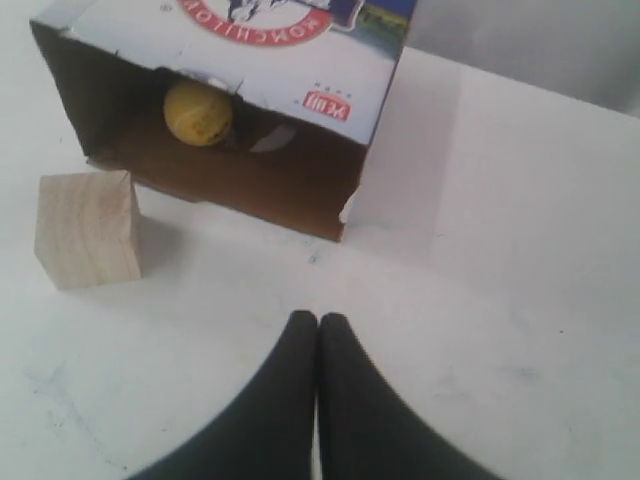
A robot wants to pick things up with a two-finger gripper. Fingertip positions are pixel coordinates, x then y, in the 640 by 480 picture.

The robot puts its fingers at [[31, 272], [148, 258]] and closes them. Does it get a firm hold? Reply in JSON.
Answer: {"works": true}

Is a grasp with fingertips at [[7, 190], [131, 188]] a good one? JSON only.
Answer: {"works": false, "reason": "finger_hits_object"}

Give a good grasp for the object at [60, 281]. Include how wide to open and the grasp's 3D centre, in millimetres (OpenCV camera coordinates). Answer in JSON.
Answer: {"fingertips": [[32, 234], [152, 225]], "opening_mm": 84, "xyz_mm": [-171, 8, 378]}

